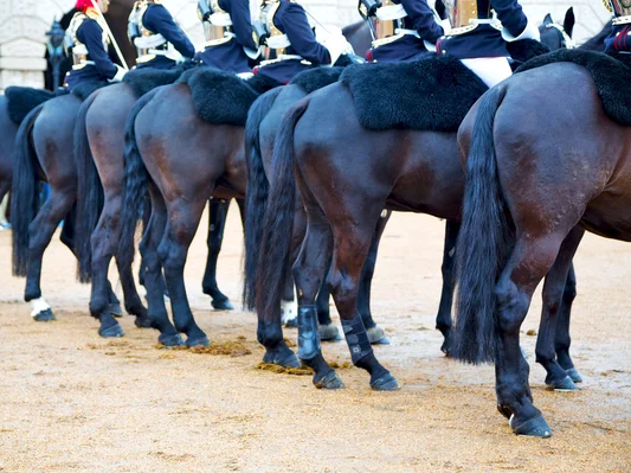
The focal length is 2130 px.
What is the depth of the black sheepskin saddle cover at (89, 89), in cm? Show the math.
Endpoints: (70, 91), (109, 83)
True size ≈ 34.6 cm
Size in the image = √((109 − 70)² + (91 − 83)²) = 40 px
Distance = focal length × true size ÷ size in the image = 2130 × 34.6 ÷ 40 = 1842.5 cm
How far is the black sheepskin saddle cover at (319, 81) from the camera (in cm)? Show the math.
Endpoints: (298, 87), (343, 67)
True size ≈ 31.9 cm
Size in the image = √((343 − 298)² + (87 − 67)²) = 49 px
Distance = focal length × true size ÷ size in the image = 2130 × 31.9 ÷ 49 = 1386.7 cm
